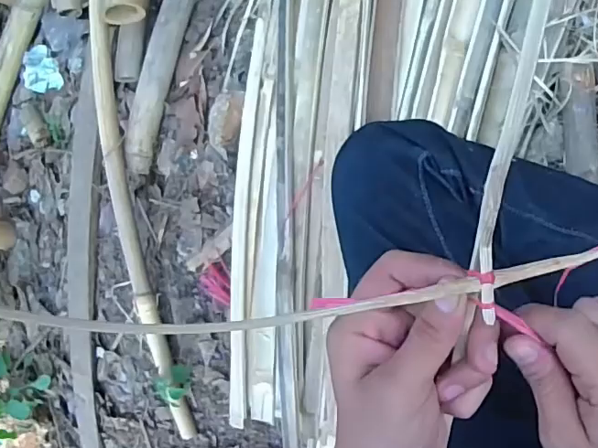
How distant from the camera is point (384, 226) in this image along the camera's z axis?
470 mm

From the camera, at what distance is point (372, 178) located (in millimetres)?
476

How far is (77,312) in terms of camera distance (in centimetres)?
101.7

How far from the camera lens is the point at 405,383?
23.8 cm

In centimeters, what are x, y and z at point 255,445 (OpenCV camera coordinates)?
(-8.2, 32.3, 79.9)

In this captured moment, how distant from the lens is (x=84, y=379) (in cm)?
98.5

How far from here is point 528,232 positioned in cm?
44.5

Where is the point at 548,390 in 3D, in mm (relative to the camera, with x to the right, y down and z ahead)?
(114, 80, 239)

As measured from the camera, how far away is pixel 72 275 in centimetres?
100.8

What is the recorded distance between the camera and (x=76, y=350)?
1029 millimetres

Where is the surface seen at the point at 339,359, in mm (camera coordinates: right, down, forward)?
(17, 64, 264)

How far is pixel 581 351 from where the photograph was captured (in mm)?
221
